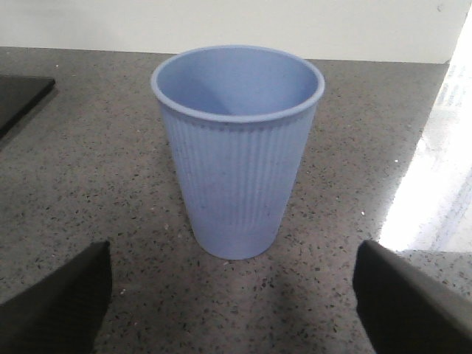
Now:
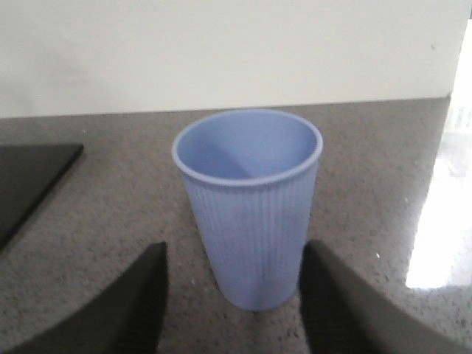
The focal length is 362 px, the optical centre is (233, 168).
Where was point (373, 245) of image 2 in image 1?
[359, 203]
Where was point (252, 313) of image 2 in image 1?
[227, 261]
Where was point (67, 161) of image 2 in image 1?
[36, 95]
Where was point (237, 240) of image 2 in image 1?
[217, 182]
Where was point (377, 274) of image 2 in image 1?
[361, 231]
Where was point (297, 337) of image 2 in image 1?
[273, 287]
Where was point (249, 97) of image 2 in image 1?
[240, 45]
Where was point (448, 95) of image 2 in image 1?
[446, 62]
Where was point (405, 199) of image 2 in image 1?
[395, 160]
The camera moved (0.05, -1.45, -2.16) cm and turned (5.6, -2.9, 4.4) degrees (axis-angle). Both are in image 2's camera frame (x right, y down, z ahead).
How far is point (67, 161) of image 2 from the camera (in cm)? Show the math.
Same point in image 1: (36, 95)
Lens distortion: small
Corrected for the turn = (36, 95) rotated by (-5.6, 2.9, -4.4) degrees = (58, 147)
Disparity in y = 147 - 161 = -14 px
Pixels from centre = 147 - 168 = -21 px
Depth = (focal length · move down - pixels from centre · move ahead) / disparity = (362 · (-1.45) - (-21) · (-2.16)) / (-14) = (-524.9 - 45.36) / (-14) = -570.26 / (-14) = 40.7 cm
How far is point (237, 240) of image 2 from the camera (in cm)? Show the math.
Same point in image 1: (217, 182)
Lens distortion: small
Corrected for the turn = (217, 182) rotated by (-5.6, 2.9, -4.4) degrees = (238, 218)
Disparity in y = 218 - 240 = -22 px
Pixels from centre = 218 - 168 = 50 px
Depth = (focal length · move down - pixels from centre · move ahead) / disparity = (362 · (-1.45) - 50 · (-2.16)) / (-22) = (-524.9 - (-108)) / (-22) = -416.9 / (-22) = 18.9 cm
